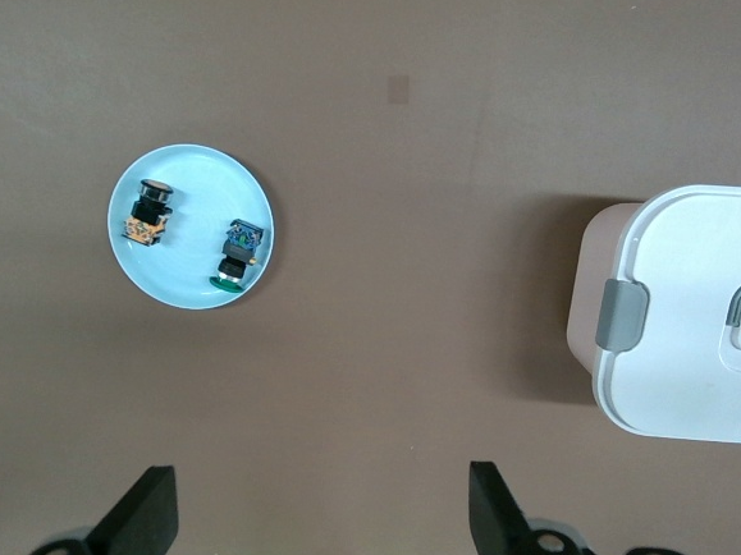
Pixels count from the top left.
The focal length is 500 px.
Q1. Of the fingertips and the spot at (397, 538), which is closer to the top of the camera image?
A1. The fingertips are closer to the top edge than the spot at (397, 538).

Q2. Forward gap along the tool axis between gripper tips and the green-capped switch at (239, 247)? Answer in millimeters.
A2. 390mm forward.

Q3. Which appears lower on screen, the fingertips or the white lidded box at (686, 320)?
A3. The fingertips are lower in the camera image.

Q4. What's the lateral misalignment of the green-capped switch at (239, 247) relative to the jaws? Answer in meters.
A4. 0.120m to the left, approximately.

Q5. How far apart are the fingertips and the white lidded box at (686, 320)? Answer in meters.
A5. approx 0.414m

